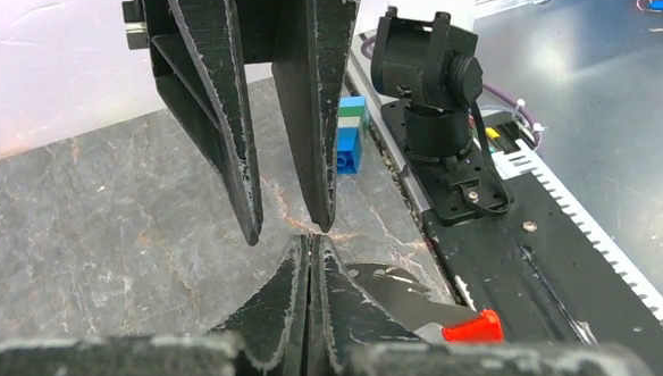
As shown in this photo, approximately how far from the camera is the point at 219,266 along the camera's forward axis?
18.01 inches

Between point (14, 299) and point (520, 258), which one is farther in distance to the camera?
point (14, 299)

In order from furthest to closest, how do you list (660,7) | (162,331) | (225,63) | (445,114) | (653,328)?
(660,7) > (445,114) > (162,331) > (653,328) > (225,63)

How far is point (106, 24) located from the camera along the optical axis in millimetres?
651

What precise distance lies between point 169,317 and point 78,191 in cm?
26.0

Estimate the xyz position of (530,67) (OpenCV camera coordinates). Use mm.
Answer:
(238, -144, 593)

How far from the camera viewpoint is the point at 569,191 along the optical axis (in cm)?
44.2

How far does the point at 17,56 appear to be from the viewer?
650 mm

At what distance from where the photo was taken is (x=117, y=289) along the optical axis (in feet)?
1.512

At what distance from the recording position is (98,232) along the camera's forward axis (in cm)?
52.6

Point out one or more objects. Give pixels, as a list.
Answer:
- strip (472, 326)

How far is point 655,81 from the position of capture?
20.84 inches

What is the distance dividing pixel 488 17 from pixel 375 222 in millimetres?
410

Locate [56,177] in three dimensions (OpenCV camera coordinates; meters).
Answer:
(-0.356, -0.013, 0.621)

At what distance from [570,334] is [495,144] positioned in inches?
8.57

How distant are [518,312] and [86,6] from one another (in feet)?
2.054

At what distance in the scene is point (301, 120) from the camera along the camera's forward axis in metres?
0.167

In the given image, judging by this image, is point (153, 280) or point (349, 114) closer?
point (153, 280)
